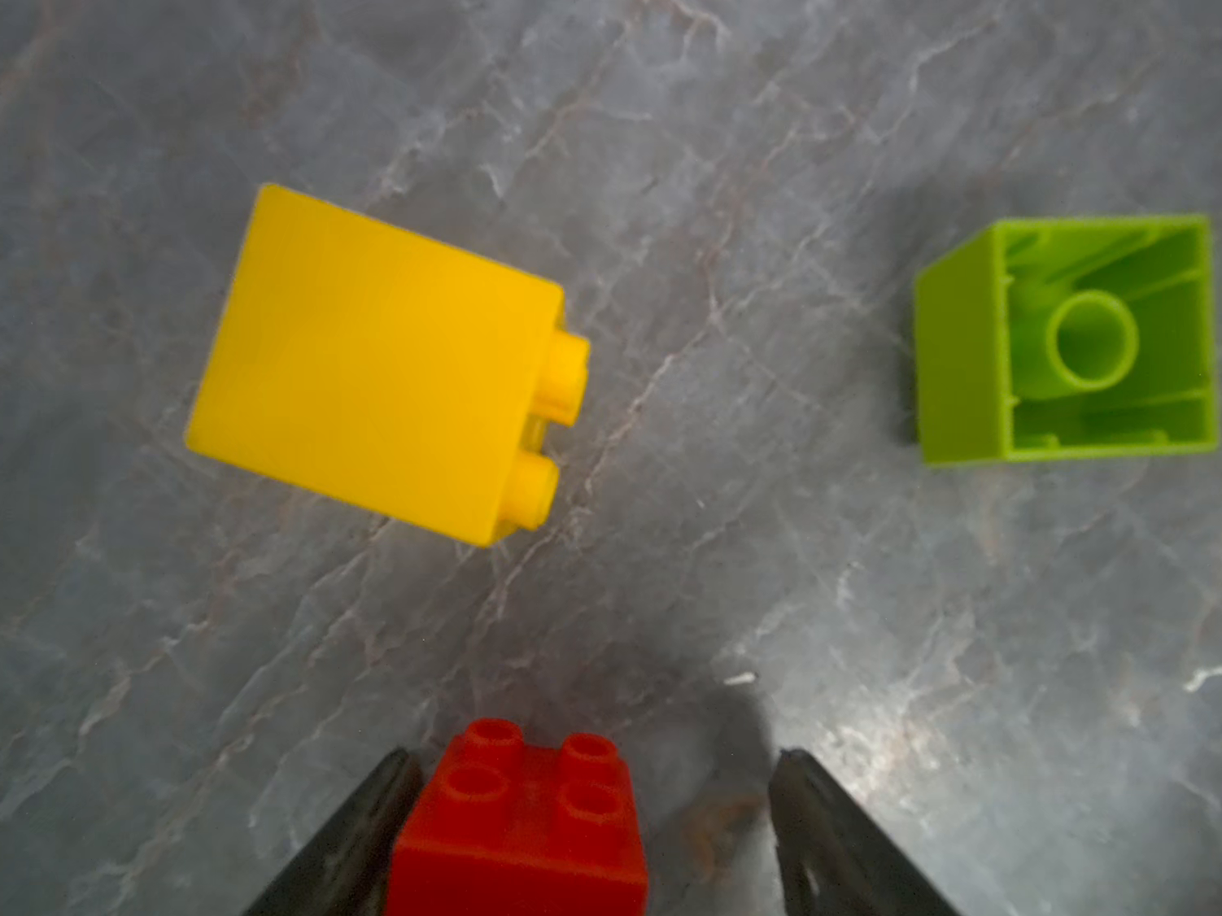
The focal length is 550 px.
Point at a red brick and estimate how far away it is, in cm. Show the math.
Location: (514, 852)
Edges: (394, 847), (642, 847)
Span in pixels = 642 - 394 = 248 px
Physical span ~ 3.1 cm
Depth = focal length * physical span / span in pixels = 550 * 3.1 / 248 = 6.9 cm
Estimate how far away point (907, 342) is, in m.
0.101
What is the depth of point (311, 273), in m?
0.066
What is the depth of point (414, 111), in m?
0.098
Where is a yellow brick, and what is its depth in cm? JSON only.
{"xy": [380, 364], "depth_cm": 6.6}
